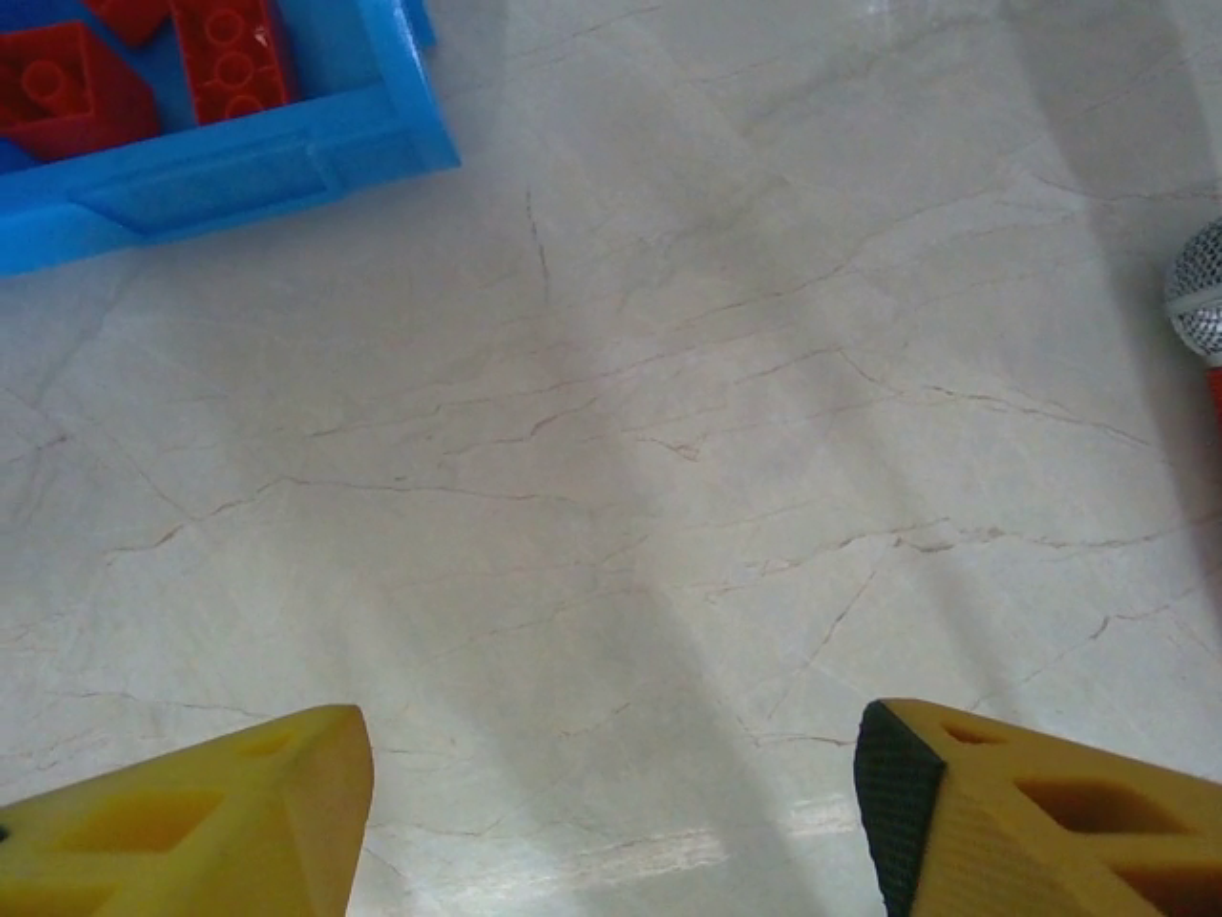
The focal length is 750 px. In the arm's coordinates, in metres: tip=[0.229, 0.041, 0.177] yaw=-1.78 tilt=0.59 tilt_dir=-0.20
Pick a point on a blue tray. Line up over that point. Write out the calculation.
Blue tray: pixel (367, 125)
Going straight down, the gripper lands at: (615, 625)
Offset right in the picture ~ -0.072 m
Offset up in the picture ~ 0.150 m
Picture right, in the arm's axes = (cos(yaw), sin(yaw)) = (cos(-1.78), sin(-1.78)) = (-0.208, -0.978)
Picture up, in the arm's axes = (-sin(yaw), cos(yaw)) = (0.978, -0.208)
Move = offset right * picture right + offset up * picture up = -0.072 * (-0.208, -0.978) + 0.150 * (0.978, -0.208) = (0.162, 0.039) m
Target = tip + move = (0.229, 0.041) + (0.162, 0.039) = (0.391, 0.080) m
Distance to move = sqrt(0.162**2 + 0.039**2) = 0.167 m
Lined up before the move (within 0.02 m)? 0.167 >= 0.02, so no
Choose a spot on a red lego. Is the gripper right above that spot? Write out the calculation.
Red lego: pixel (235, 46)
Going straight down, the gripper lands at: (615, 625)
Offset right in the picture ~ -0.128 m
Offset up in the picture ~ 0.198 m
Picture right, in the arm's axes = (cos(yaw), sin(yaw)) = (cos(-1.78), sin(-1.78)) = (-0.208, -0.978)
Picture up, in the arm's axes = (-sin(yaw), cos(yaw)) = (0.978, -0.208)
Move = offset right * picture right + offset up * picture up = -0.128 * (-0.208, -0.978) + 0.198 * (0.978, -0.208) = (0.220, 0.084) m
Target = tip + move = (0.229, 0.041) + (0.220, 0.084) = (0.449, 0.125) m
Distance to move = sqrt(0.220**2 + 0.084**2) = 0.235 m
Lined up (within 0.02 m)? 0.235 >= 0.02, so no
